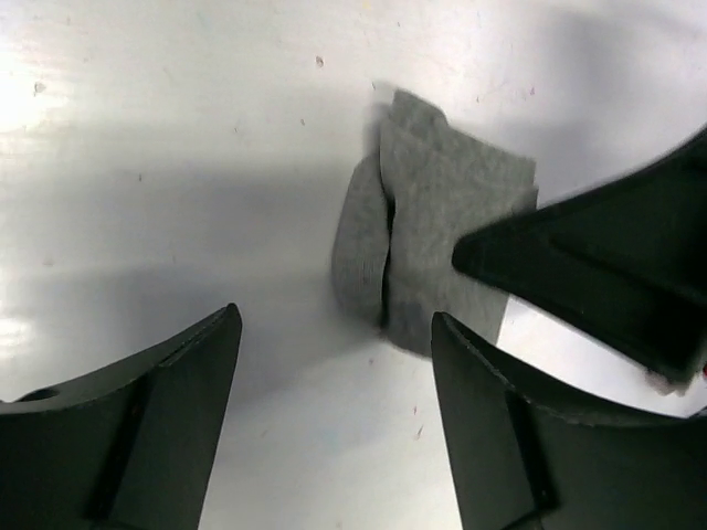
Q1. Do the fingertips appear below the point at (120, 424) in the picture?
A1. no

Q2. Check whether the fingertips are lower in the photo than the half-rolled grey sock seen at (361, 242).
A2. yes

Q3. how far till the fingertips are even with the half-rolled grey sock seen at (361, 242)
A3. 1.6in

